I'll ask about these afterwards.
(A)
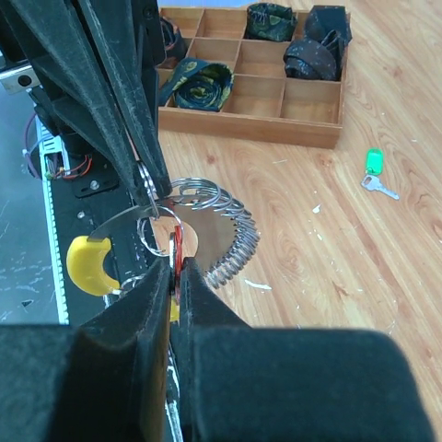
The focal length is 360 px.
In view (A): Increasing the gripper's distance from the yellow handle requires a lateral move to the right.
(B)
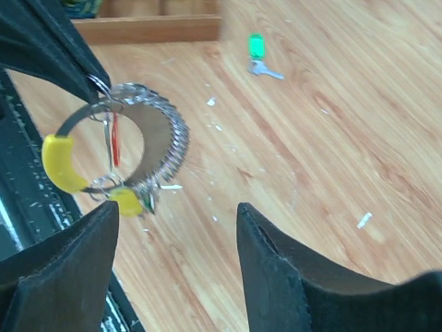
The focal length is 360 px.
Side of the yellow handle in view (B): left.
